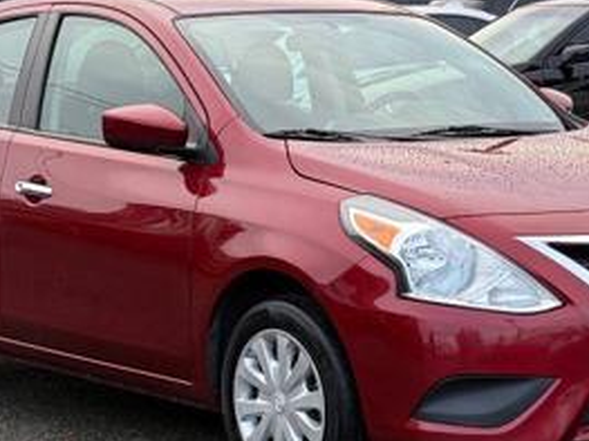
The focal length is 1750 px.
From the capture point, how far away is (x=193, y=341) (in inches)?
223

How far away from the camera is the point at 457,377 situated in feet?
16.3

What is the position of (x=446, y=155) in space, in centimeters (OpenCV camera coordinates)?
(49, -21, 562)

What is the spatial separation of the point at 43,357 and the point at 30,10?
1.35 metres

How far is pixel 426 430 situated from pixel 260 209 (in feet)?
2.99

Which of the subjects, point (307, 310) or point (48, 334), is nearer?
point (307, 310)

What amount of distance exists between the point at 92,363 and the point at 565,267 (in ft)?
6.20

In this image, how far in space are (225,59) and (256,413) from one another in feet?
4.22

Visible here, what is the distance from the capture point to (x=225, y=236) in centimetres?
551

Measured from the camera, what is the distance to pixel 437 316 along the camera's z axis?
4973 mm

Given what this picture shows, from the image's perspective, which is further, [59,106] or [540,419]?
[59,106]

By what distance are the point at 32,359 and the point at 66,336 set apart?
0.32 m

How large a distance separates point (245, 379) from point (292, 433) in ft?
0.82

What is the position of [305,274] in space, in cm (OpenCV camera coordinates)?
(3, 16, 521)

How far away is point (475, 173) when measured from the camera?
5422mm

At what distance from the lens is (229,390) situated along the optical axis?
5.57m

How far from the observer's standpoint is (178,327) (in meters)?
5.71

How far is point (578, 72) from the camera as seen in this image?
13.6m

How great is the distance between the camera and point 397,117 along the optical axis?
602 centimetres

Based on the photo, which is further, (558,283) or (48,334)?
(48,334)

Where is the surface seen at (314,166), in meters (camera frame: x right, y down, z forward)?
(0.06, -0.17, 5.46)
